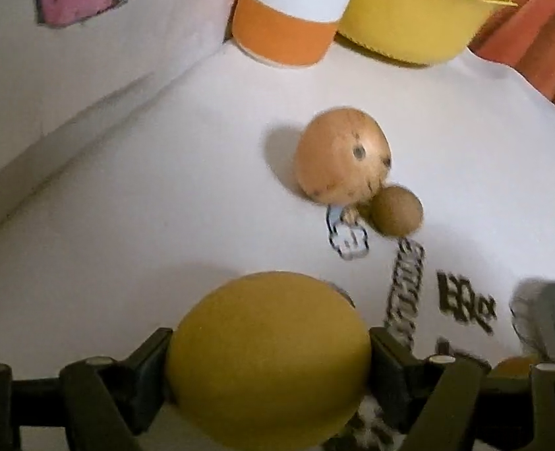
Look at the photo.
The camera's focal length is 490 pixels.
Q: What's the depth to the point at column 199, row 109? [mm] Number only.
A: 282
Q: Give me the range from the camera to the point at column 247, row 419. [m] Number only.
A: 0.119
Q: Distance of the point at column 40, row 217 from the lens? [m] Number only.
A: 0.190
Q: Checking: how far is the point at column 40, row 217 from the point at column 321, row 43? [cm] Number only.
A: 25.1
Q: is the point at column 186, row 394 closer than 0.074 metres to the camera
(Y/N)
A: N
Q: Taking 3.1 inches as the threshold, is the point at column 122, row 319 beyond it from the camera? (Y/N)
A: Y
